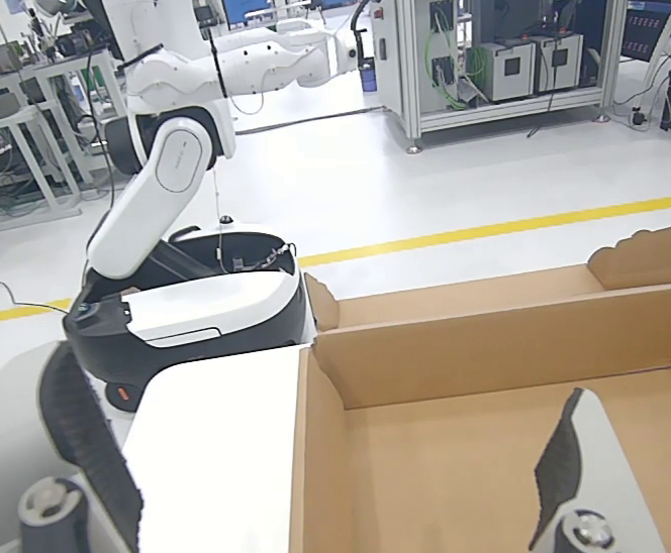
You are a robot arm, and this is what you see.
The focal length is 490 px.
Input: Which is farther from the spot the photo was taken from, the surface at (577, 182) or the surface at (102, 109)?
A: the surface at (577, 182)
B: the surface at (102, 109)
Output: B
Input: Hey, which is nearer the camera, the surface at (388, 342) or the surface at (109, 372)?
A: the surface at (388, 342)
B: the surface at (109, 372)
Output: A
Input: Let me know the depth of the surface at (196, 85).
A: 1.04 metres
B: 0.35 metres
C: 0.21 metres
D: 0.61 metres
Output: A
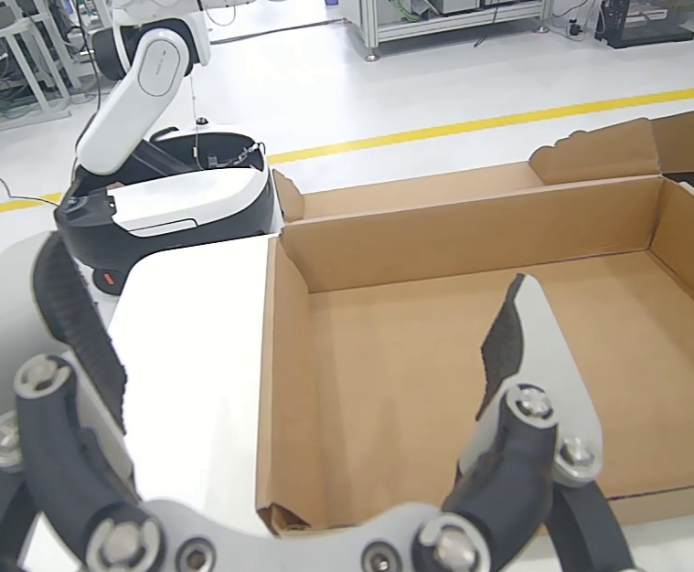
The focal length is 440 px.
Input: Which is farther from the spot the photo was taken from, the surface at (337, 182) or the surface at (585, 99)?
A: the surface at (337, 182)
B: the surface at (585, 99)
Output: B
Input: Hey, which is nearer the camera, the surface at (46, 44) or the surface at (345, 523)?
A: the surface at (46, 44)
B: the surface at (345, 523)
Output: B
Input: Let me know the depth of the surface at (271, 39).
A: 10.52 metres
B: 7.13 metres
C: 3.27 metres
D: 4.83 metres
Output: C
